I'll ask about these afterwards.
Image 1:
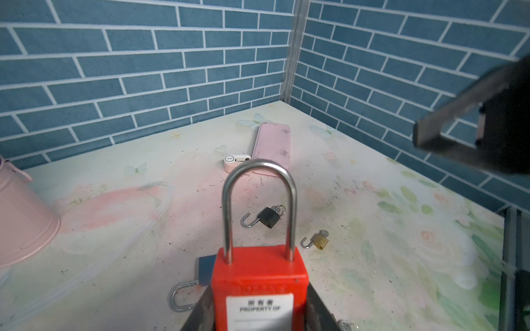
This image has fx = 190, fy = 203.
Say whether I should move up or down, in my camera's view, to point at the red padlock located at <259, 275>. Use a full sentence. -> To point straight at the red padlock located at <259, 275>, the robot's hand shifts in its camera picture up.
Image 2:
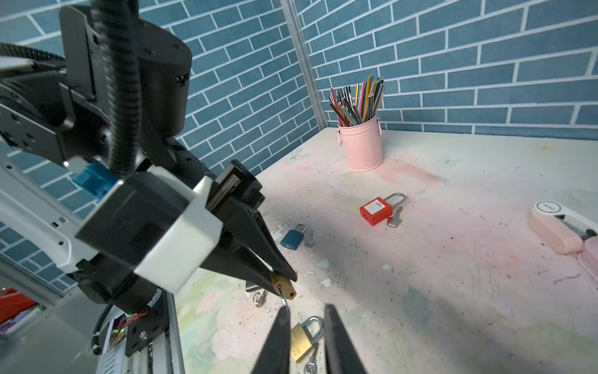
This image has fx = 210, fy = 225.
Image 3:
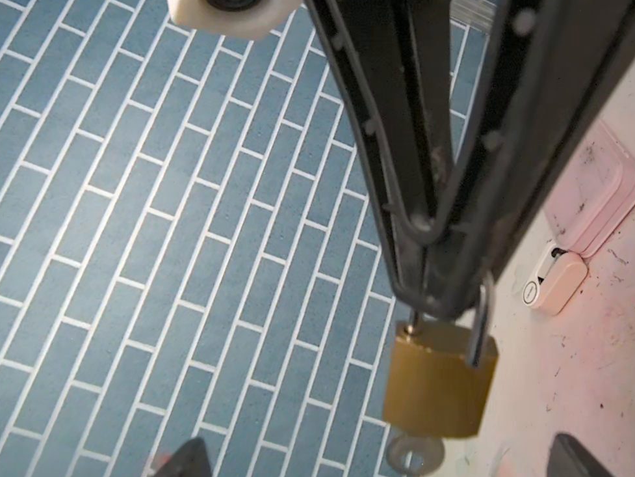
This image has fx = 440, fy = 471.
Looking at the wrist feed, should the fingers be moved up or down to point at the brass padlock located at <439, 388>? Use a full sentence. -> As shown by the wrist cam, the gripper reaches the brass padlock located at <439, 388> in aim by moving up.
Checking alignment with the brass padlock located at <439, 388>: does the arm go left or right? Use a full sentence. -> Relative to the gripper, the brass padlock located at <439, 388> is on the right.
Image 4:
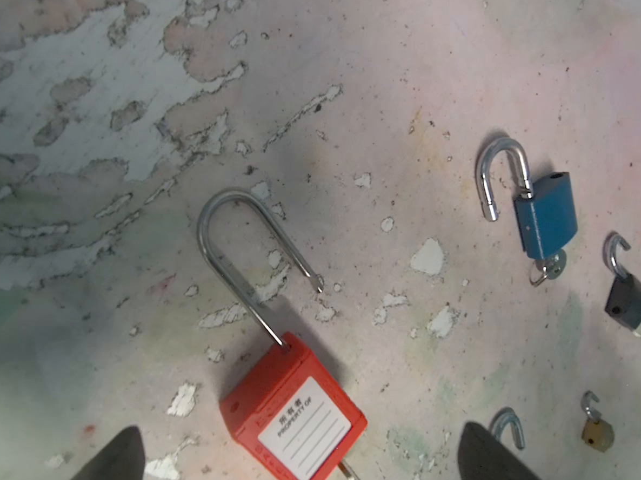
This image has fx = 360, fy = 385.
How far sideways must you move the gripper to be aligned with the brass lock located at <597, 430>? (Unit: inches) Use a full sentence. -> The side-to-side move that centers the gripper on the brass lock located at <597, 430> is 8.9 inches to the right.
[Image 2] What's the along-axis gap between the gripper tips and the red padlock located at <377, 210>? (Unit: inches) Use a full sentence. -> Moving straight along its axis, the tool tip reaches the level of the red padlock located at <377, 210> after 10.6 inches.
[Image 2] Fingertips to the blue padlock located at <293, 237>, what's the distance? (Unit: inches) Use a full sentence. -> From the end effector fingertips to the blue padlock located at <293, 237> it is 12.9 inches.
